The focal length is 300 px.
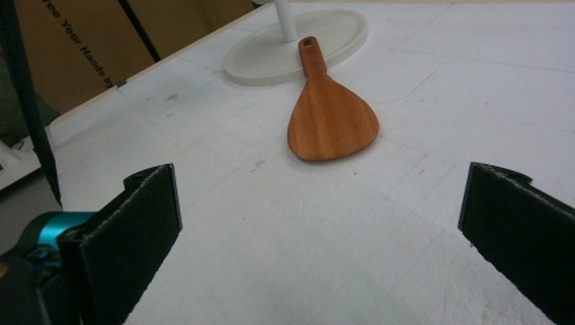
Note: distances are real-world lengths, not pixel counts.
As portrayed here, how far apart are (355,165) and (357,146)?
1.5 centimetres

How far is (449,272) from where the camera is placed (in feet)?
0.477

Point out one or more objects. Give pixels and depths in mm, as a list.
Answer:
- paddle [332, 118]: 252 mm

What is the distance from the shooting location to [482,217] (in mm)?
81

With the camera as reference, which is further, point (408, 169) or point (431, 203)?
point (408, 169)

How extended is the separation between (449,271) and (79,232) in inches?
6.14

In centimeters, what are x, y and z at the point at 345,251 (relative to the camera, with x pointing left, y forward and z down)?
(-3.4, 17.1, 5.2)

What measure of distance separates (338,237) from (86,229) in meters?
0.143

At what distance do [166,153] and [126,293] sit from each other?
0.263m

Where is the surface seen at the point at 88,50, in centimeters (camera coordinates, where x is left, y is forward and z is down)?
(111.2, 163.8, -62.8)

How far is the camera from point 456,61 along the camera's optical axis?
0.914 ft

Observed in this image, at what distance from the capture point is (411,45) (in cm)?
32.7

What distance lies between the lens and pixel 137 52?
1.780 m

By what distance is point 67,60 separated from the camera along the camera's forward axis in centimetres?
160.4

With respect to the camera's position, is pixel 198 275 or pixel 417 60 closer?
pixel 198 275

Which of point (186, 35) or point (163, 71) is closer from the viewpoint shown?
point (163, 71)

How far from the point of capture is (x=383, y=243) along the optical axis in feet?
0.548

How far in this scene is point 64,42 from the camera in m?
1.565
